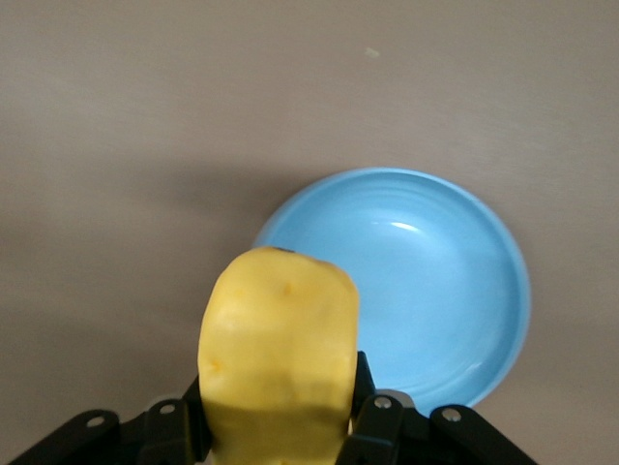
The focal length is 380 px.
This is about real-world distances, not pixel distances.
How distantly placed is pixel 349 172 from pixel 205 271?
138mm

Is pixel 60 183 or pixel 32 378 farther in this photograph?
pixel 32 378

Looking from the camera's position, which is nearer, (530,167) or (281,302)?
(281,302)

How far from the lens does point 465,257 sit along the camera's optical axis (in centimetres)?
25.4

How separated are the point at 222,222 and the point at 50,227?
0.502 feet

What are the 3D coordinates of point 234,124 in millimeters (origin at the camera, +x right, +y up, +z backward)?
(-57, 80, -273)

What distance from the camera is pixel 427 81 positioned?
0.815 ft

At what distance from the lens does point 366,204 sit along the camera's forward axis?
26.2cm

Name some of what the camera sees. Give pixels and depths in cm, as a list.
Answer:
- potato (279, 354): 11.9 cm
- plate (435, 291): 26.5 cm

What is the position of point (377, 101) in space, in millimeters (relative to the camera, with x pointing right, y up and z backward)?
(45, 91, -255)

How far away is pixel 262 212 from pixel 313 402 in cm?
18.1

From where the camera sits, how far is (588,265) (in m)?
0.25

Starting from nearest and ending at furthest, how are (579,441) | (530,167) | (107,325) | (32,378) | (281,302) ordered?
(281,302), (530,167), (579,441), (107,325), (32,378)

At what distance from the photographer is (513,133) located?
0.25 m

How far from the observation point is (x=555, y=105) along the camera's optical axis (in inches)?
9.42

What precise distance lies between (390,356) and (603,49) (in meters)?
0.24

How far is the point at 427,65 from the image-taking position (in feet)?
0.81

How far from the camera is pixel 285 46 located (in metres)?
0.26
